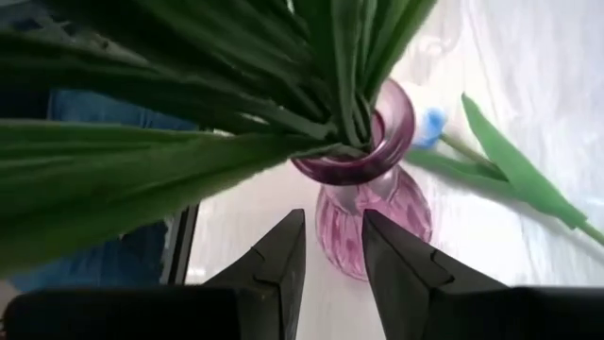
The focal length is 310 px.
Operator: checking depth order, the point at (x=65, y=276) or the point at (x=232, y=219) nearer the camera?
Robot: The point at (x=232, y=219)
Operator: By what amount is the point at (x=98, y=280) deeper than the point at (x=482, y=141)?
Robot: 35.7 cm
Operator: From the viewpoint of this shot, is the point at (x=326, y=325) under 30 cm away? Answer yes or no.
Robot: Yes
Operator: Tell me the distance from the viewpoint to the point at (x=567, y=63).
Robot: 20.9 cm
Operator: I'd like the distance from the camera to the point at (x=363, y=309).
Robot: 18.1 cm
